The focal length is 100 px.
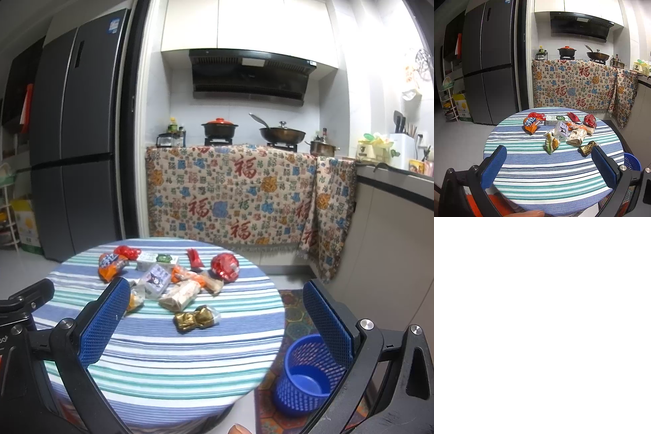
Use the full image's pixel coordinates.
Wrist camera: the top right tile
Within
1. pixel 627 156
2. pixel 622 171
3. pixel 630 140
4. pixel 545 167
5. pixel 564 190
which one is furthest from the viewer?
pixel 630 140

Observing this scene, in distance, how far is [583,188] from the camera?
0.223m

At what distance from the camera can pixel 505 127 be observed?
1.752ft

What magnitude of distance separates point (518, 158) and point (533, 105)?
2.856 ft

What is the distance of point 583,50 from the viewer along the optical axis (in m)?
1.332

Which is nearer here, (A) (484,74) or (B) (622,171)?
(B) (622,171)

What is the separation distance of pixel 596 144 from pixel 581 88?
31.35 inches

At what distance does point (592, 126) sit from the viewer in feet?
1.575

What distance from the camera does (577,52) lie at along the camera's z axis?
1363mm

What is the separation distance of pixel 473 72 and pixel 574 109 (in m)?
1.328

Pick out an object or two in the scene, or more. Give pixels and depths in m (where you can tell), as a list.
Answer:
- red ball-shaped wrapper (590,121): 0.498 m
- orange packet (531,124): 0.485 m
- white carton (556,120)

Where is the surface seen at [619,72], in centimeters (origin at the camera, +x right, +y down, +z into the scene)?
(84.9, -42.2, 84.0)

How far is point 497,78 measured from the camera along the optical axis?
107.7 centimetres

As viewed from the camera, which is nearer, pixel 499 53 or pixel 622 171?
pixel 622 171

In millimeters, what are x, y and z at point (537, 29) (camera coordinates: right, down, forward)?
(-91, -1222, 1223)

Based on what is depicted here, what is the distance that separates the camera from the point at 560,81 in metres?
1.034

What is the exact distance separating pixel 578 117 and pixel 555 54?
122.1cm

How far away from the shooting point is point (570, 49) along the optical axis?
109.1 centimetres
